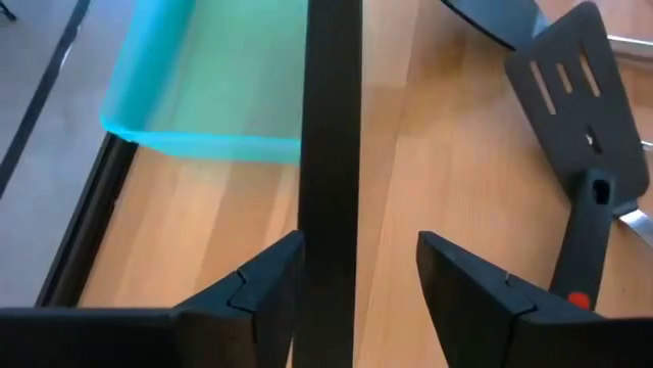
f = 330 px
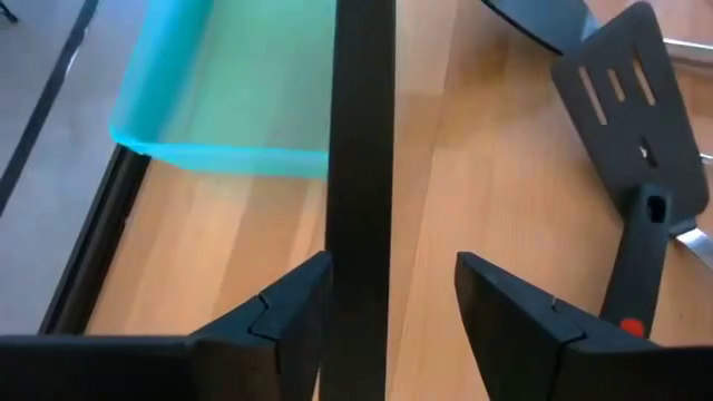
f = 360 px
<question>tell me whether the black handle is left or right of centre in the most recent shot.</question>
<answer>right</answer>
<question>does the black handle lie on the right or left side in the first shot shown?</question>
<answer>right</answer>
